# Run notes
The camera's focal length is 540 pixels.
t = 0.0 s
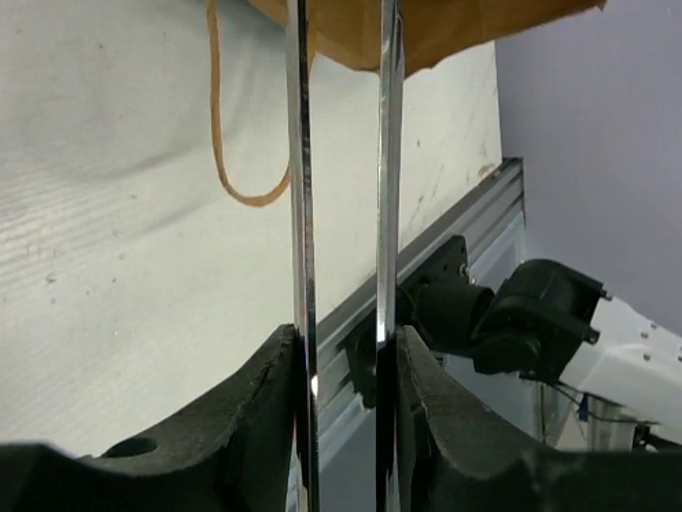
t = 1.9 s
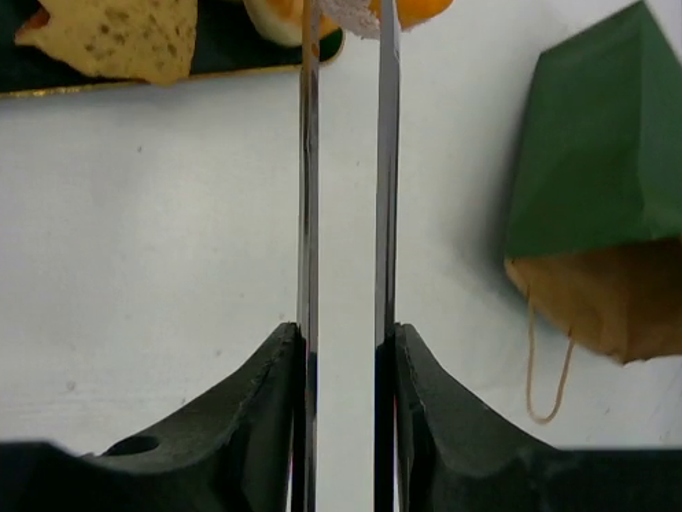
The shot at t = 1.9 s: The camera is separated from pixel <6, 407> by 11.8in.
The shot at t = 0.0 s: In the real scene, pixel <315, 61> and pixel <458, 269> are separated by 10.8in, point to point.
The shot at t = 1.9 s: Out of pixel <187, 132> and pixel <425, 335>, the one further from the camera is pixel <425, 335>.
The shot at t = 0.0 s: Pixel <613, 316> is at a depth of 14.7in.
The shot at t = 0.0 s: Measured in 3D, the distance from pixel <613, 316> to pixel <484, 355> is 3.9in.
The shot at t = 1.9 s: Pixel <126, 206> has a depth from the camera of 13.1in.
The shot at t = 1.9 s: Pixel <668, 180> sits 15.3in from the camera.
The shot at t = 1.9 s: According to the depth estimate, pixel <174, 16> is 11.9in from the camera.
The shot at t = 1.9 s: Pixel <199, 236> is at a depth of 14.0in.
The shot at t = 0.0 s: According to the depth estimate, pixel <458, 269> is 21.2in from the camera.
